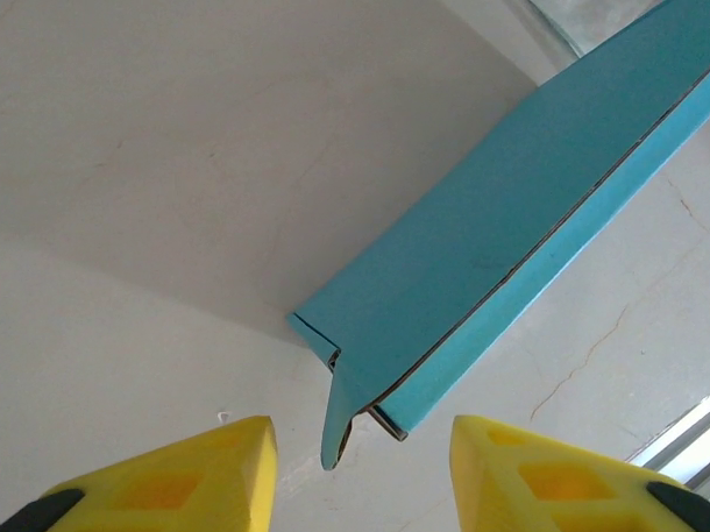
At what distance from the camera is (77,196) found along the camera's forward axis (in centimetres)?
21.4

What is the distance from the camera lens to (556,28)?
0.270 metres

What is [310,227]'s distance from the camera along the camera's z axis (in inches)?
9.40

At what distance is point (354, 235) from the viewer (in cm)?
24.4

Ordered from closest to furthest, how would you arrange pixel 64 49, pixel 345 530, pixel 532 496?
1. pixel 532 496
2. pixel 64 49
3. pixel 345 530

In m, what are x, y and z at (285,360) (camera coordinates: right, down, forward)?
(-0.036, 0.049, 0.236)

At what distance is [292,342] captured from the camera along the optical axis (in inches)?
9.30

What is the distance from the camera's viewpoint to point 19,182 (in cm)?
20.9

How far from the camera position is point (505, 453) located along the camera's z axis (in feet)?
0.239

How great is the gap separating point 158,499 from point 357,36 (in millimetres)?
239

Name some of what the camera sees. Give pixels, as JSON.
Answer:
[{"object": "box", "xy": [506, 235]}]

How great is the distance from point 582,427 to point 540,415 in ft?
0.103

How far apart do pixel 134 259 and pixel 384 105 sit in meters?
0.151

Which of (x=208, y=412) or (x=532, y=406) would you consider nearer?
(x=208, y=412)

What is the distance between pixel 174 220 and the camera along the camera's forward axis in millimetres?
224

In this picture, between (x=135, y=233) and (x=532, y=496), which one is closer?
(x=532, y=496)

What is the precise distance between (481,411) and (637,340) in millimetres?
115

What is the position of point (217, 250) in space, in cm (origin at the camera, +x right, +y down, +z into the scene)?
(-6.9, -0.7, 22.8)
